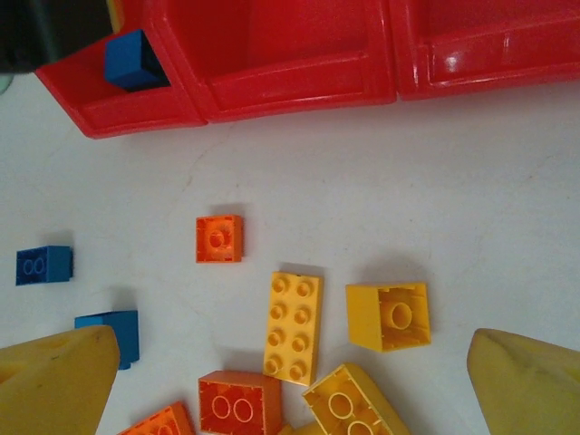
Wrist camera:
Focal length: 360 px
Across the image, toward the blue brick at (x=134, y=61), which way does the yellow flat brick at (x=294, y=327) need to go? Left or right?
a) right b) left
b
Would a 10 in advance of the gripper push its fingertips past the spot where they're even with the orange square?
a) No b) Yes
b
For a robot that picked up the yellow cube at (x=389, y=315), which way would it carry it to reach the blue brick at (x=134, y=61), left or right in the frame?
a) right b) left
b
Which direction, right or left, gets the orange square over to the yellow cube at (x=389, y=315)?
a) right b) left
a
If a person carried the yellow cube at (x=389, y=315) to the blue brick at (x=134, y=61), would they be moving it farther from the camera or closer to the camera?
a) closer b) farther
b
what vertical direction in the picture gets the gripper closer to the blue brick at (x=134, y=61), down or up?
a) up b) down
a
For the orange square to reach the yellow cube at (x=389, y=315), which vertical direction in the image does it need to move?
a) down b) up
a
